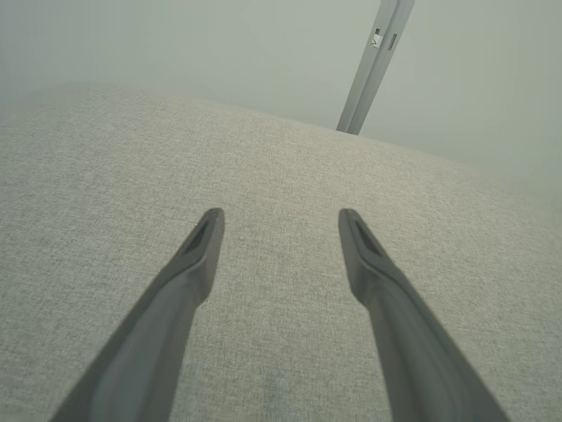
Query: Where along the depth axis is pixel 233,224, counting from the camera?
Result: 9.1 inches
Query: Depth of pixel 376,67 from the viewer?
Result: 27.0 inches
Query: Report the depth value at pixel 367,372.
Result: 6.9 inches
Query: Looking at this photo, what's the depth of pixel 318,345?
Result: 7.0 inches
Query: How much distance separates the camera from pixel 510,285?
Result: 9.8 inches
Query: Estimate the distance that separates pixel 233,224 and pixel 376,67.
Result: 25.4 inches
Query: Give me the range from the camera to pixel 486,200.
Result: 14.4 inches
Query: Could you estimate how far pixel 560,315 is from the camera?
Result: 9.4 inches
